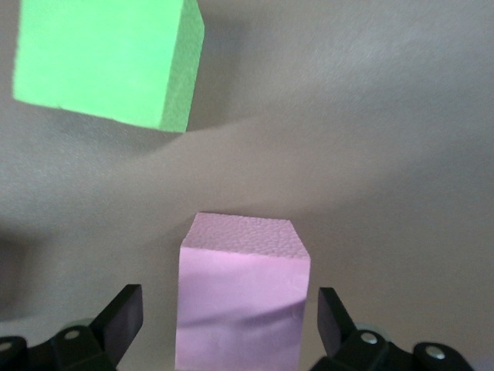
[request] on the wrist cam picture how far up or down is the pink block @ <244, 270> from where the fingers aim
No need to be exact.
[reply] 3 cm up
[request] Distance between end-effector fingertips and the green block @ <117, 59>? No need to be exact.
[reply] 13 cm
